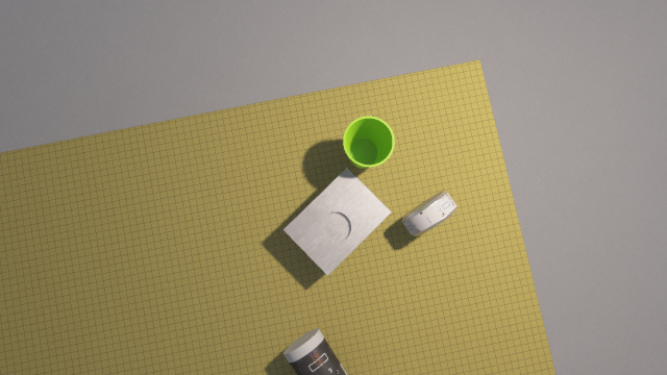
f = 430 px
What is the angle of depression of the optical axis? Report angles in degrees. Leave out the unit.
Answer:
85
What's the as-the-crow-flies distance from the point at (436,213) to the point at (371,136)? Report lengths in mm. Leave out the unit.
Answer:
168
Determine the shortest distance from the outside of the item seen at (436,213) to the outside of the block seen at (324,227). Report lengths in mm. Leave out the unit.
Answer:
21
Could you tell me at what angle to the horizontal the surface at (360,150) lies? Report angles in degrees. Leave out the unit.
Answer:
0
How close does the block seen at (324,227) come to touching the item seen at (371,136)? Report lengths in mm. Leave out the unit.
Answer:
12
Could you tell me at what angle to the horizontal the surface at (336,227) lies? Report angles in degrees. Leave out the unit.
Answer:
0
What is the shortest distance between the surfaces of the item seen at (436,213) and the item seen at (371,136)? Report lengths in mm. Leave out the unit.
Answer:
90
